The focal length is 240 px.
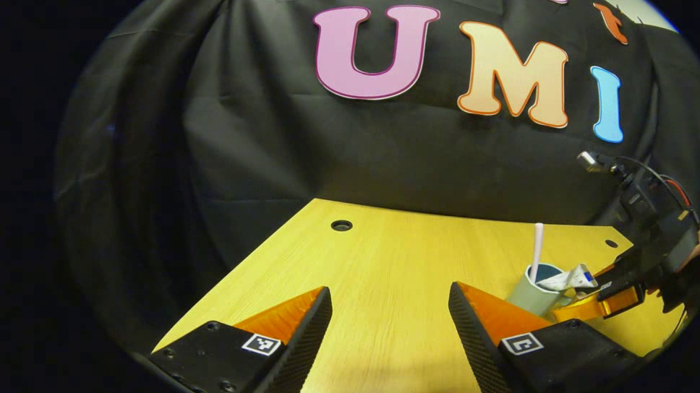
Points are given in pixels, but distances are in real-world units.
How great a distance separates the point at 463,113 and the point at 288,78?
48.4cm

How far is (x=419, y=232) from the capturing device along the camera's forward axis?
0.610m

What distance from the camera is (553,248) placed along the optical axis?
49.6 centimetres

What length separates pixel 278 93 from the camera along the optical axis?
571 millimetres

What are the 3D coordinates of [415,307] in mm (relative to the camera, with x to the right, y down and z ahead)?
(109, 232, 365)

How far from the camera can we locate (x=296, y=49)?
1.626 feet

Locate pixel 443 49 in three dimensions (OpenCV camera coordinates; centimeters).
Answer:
(21.5, -42.3, 43.4)

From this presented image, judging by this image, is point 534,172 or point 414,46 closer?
point 414,46

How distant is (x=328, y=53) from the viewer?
487 mm

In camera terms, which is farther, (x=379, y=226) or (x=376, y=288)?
(x=379, y=226)

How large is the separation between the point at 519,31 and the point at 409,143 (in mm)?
523

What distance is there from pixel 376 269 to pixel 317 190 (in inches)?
14.37

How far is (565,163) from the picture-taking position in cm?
49.2

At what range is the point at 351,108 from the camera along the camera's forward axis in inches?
22.28

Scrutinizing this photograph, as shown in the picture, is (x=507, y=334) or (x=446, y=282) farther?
(x=446, y=282)

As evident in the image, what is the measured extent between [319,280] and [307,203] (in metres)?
0.356

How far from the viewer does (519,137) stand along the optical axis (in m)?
0.503
